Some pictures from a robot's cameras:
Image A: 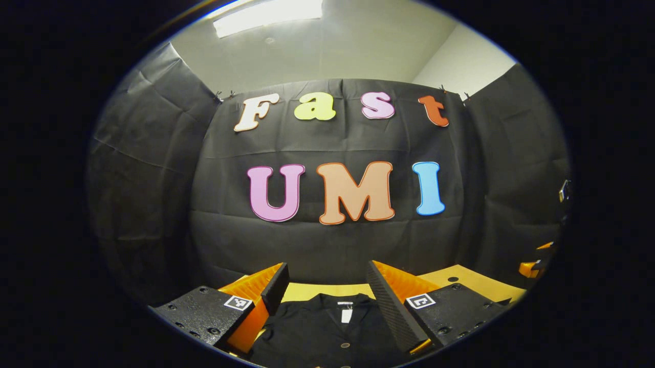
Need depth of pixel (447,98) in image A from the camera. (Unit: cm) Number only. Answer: 71.4
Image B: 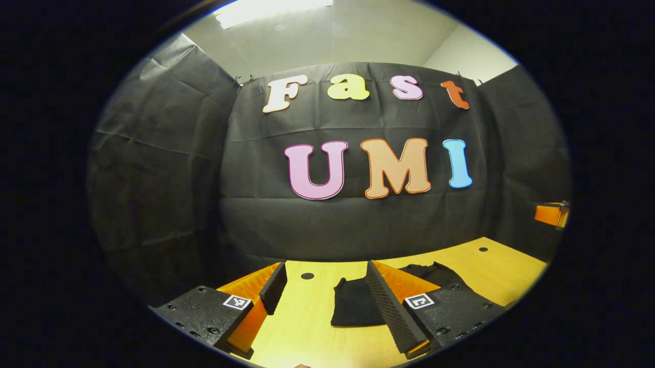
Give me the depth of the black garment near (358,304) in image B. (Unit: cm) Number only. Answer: 33.4
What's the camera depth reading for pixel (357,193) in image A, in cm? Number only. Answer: 66.9
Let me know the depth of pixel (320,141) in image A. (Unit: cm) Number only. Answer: 73.9
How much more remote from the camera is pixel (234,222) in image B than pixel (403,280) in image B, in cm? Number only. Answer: 68.5
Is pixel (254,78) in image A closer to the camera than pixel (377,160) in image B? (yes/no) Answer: no
